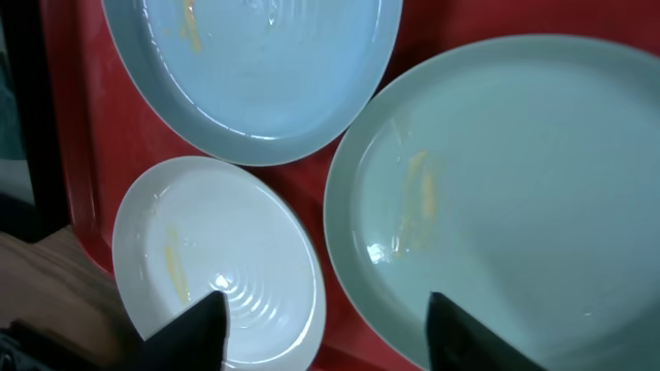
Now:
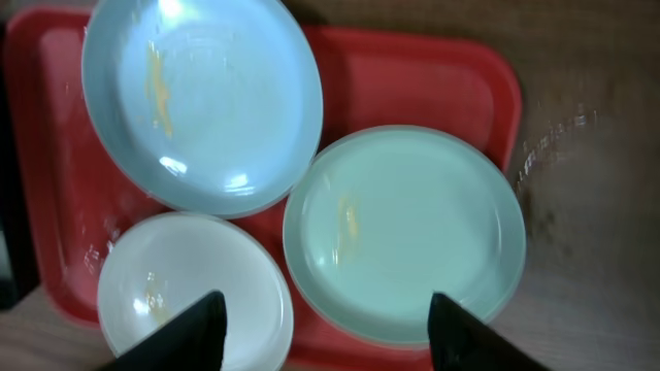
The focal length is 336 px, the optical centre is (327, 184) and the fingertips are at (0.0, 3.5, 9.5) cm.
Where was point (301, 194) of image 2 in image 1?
[355, 146]
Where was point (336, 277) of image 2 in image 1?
[394, 274]
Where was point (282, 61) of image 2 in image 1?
out of view
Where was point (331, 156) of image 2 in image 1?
[406, 88]
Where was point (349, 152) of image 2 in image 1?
[436, 81]
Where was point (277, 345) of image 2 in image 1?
[303, 345]
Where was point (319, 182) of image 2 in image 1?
[383, 131]
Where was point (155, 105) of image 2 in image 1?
[181, 13]
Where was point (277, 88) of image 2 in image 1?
out of view
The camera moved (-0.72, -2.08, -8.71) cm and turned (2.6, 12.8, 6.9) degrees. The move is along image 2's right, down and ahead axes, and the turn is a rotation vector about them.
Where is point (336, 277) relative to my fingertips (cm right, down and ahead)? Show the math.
In image 1: (394, 274)
Lens distortion: small
With the camera's turn undone = (394, 274) rotated by (-2.6, -12.8, -6.9) degrees = (330, 284)
Disparity in y = 284 - 277 = 7 px, too small to triangulate
Depth ≈ 30.0 cm
Right of the camera = (x - centre x) × depth / focal length = (336 - 327) × 30.0 / 336 = 0.8 cm
Down from the camera = (y - centre y) × depth / focal length = (277 - 184) × 30.0 / 336 = 8.3 cm
From the fingertips = (right, down, depth) - fingertips = (0.8, 8.3, 30.0) - (0.0, 3.5, 9.5) = (0.8, 4.8, 20.5) cm
Is that point where the fingertips would close? no
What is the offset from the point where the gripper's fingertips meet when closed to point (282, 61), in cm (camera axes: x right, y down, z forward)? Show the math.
In image 1: out of view, so can't triangulate
Depth ≈ 24.4 cm
Right of the camera = (x - centre x) × depth / focal length = (282 - 327) × 24.4 / 336 = -3.3 cm
Down from the camera = (y - centre y) × depth / focal length = (61 - 184) × 24.4 / 336 = -8.9 cm
From the fingertips = (right, down, depth) - fingertips = (-3.3, -8.9, 24.4) - (0.0, 3.5, 9.5) = (-3.3, -12.4, 14.9) cm
Is that point where the fingertips would close? no
